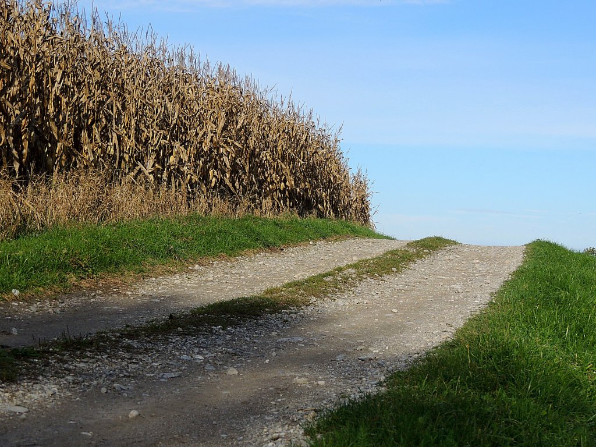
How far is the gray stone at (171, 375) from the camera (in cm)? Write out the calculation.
Edge pixels: (161, 376), (181, 374)
Actual size ≈ 19.0 cm
Size in the image = √((181 − 161)² + (376 − 374)²) = 20 px
Focal length ≈ 540 px
Depth = focal length × actual size / size in the image = 540 × 19.0 / 20 = 513.0 cm
